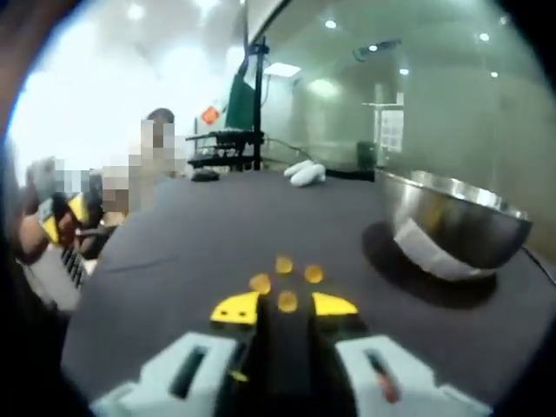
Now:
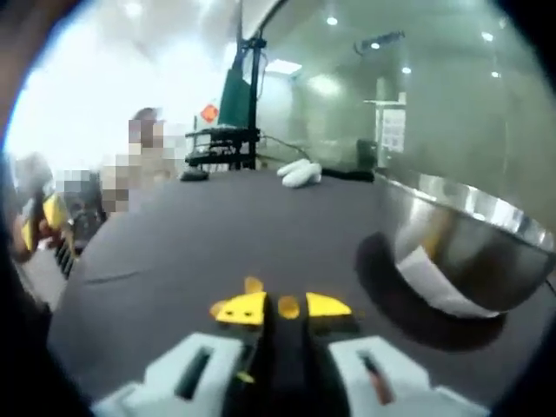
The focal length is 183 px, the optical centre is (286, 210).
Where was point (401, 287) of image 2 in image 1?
[402, 264]
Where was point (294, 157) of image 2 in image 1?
[296, 159]
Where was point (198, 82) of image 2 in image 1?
[198, 85]
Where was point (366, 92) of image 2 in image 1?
[364, 95]
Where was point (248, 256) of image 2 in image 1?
[270, 243]
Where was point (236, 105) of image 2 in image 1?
[242, 108]
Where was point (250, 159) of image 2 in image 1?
[254, 161]
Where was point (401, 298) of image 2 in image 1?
[403, 272]
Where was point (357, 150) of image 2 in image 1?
[357, 151]
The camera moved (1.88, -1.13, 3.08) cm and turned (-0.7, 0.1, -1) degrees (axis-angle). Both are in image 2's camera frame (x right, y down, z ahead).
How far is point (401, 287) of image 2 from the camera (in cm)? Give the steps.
In image 1: (402, 264)
Lens distortion: too large to triangulate
Depth ≈ 13.0 cm
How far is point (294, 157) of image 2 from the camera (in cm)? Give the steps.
In image 1: (296, 159)
Lens distortion: small
With the camera's turn undone = (296, 159) rotated by (0.7, -0.1, 1) degrees = (297, 157)
Shift in x = 297 - 294 = 3 px, too small to triangulate
Depth ≈ 105.1 cm
